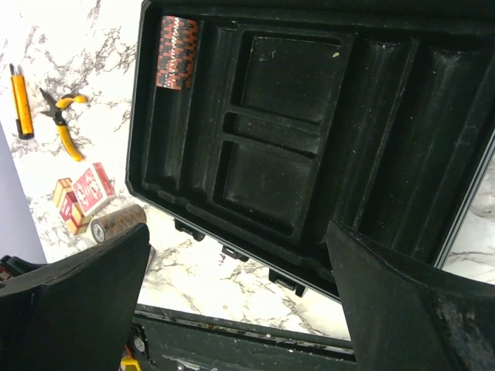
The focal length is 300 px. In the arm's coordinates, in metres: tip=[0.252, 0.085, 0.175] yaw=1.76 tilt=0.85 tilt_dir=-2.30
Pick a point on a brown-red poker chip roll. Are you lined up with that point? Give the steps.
Brown-red poker chip roll: at (178, 46)
Going straight down, the gripper lands at: (337, 177)
Offset right in the image ≈ -0.152 m
Offset up in the image ≈ 0.121 m
Image right, in the arm's axes = (cos(yaw), sin(yaw)) = (cos(1.76), sin(1.76)) = (-0.188, 0.982)
Image up, in the arm's axes = (-sin(yaw), cos(yaw)) = (-0.982, -0.188)
Move = offset right · image right + offset up · image up = -0.152 · (-0.188, 0.982) + 0.121 · (-0.982, -0.188) = (-0.090, -0.172) m
Goal = tip + move = (0.252, 0.085) + (-0.090, -0.172) = (0.162, -0.087) m
Length of the move = √((-0.090)² + (-0.172)²) = 0.194 m
Lined up (within 0.02 m)? 0.194 ≥ 0.02, so no
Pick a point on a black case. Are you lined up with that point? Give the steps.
Black case: at (322, 114)
Going straight down, the gripper lands at: (337, 177)
Offset right in the image ≈ -0.017 m
Offset up in the image ≈ 0.053 m
Image right, in the arm's axes = (cos(yaw), sin(yaw)) = (cos(1.76), sin(1.76)) = (-0.188, 0.982)
Image up, in the arm's axes = (-sin(yaw), cos(yaw)) = (-0.982, -0.188)
Move = offset right · image right + offset up · image up = -0.017 · (-0.188, 0.982) + 0.053 · (-0.982, -0.188) = (-0.049, -0.027) m
Goal = tip + move = (0.252, 0.085) + (-0.049, -0.027) = (0.203, 0.058) m
Length of the move = √((-0.049)² + (-0.027)²) = 0.056 m
Lined up (within 0.02 m)? 0.056 ≥ 0.02, so no
